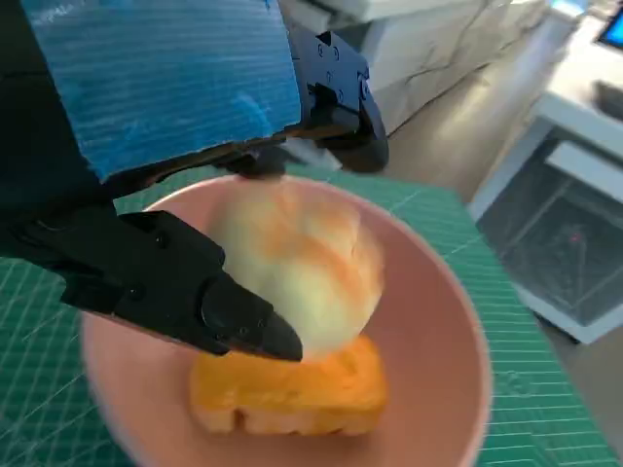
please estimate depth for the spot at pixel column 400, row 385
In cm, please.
23.4
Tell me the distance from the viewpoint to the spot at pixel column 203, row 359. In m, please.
0.199
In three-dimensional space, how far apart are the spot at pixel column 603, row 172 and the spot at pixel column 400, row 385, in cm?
93.2
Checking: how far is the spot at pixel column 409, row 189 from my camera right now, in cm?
49.4
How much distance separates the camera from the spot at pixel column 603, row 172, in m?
0.880
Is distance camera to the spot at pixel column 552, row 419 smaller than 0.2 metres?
No.
